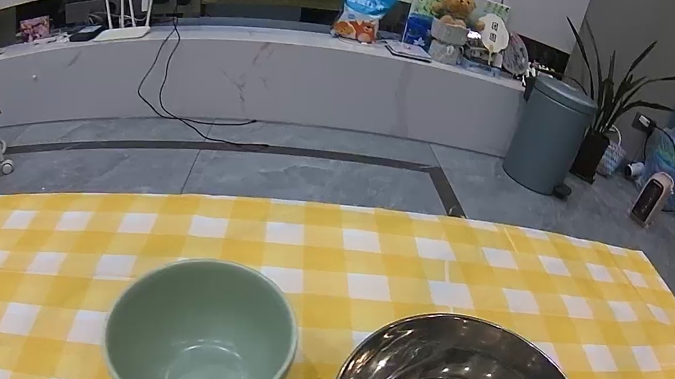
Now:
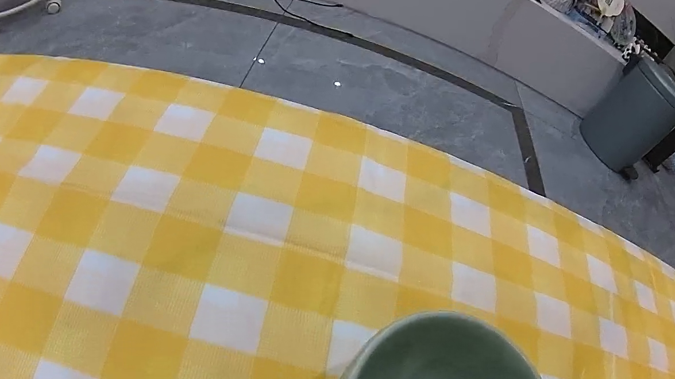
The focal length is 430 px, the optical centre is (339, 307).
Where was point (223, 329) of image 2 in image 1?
[86, 333]
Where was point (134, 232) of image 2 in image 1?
[38, 289]
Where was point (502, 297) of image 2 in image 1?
[309, 283]
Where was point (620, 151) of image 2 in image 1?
[545, 174]
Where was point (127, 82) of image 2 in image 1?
[38, 204]
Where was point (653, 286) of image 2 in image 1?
[511, 248]
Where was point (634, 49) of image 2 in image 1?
[530, 73]
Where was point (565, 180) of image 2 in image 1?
[494, 218]
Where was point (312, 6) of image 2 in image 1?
[229, 127]
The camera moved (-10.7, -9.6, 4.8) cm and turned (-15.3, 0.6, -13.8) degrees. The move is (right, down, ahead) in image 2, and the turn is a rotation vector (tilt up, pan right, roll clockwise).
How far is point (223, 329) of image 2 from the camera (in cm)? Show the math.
Same point in image 1: (86, 333)
Lens distortion: too large to triangulate
Estimated depth ~ 18.4 cm
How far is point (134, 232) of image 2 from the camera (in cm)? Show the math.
Same point in image 1: (38, 289)
Lens distortion: too large to triangulate
Estimated depth ~ 18.9 cm
